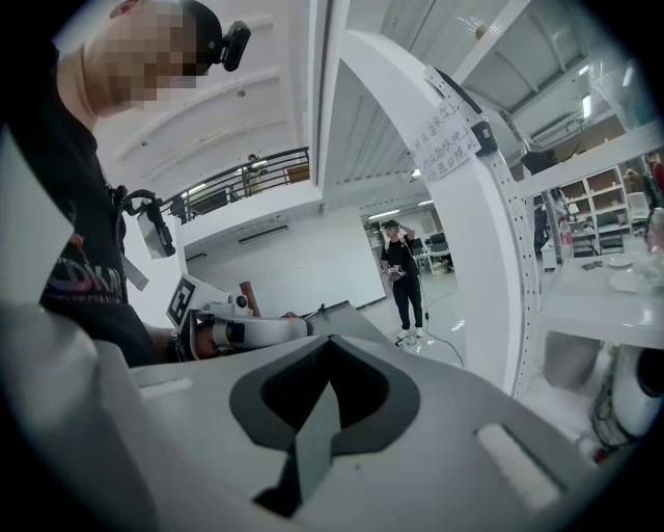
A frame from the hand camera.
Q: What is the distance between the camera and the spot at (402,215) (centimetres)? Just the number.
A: 544.6
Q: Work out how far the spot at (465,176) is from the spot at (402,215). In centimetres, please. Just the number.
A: 570.2
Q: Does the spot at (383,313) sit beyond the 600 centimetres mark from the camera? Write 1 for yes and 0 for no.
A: 0
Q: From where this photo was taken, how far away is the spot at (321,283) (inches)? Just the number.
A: 154.0
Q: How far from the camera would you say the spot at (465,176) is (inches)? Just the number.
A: 14.6
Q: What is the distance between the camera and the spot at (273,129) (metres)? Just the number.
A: 4.015
